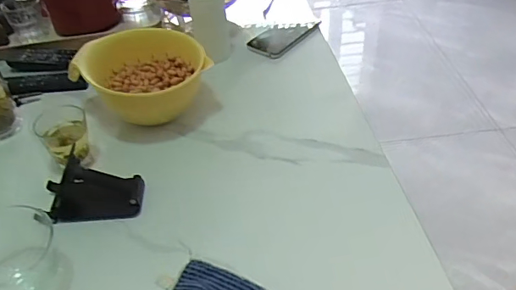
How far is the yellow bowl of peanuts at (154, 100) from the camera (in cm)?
76.0
